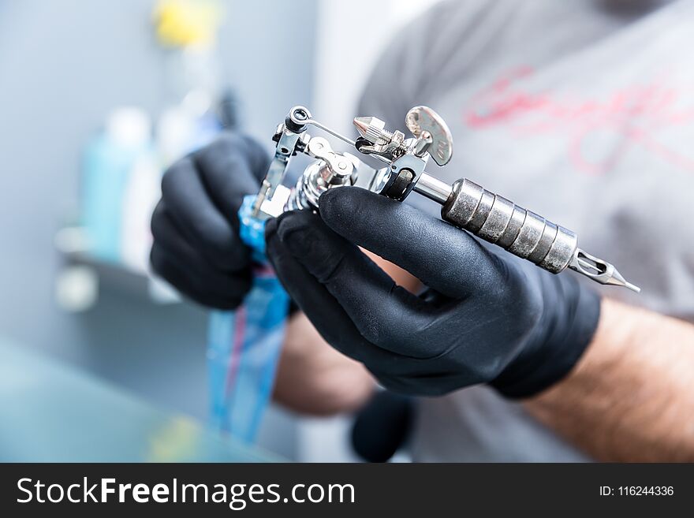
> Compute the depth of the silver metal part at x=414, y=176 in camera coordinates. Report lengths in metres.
It's roughly 0.351 m from the lens.
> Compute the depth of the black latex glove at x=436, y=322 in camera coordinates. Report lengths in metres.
It's roughly 0.391 m from the lens.
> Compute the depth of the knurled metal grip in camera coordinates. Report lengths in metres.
It's roughly 0.347 m from the lens.
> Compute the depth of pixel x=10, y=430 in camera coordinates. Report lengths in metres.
It's roughly 0.515 m from the lens.
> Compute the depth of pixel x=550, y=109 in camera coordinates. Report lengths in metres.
It's roughly 0.586 m from the lens.
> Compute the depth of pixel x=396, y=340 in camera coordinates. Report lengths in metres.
It's roughly 0.391 m from the lens.
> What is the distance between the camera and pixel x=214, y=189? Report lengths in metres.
It's roughly 0.479 m from the lens.
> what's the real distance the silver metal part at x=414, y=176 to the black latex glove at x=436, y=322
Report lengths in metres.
0.073 m
